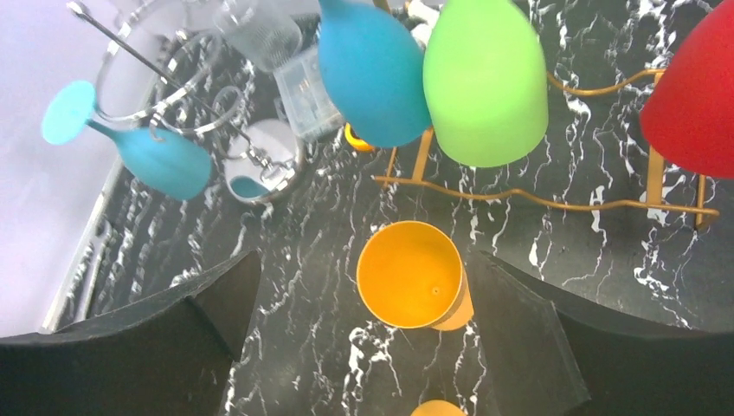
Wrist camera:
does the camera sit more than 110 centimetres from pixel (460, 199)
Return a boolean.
false

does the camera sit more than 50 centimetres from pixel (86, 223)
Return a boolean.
true

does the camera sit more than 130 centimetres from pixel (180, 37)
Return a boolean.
false

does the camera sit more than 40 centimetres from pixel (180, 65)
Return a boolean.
true

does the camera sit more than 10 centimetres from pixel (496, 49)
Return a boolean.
true

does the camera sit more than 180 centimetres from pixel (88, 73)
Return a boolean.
false

